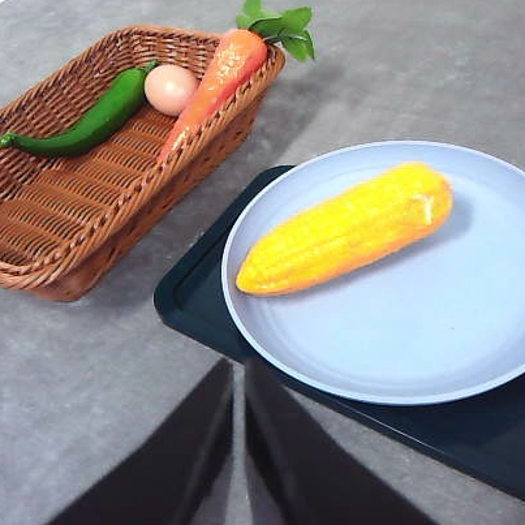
Is the plate at column 467, row 306 sitting left or right of the corn in the photo?
[a] left [b] right
Answer:
b
Check this for me: is the corn narrower than 30 millimeters?
[a] No [b] Yes
Answer:
a
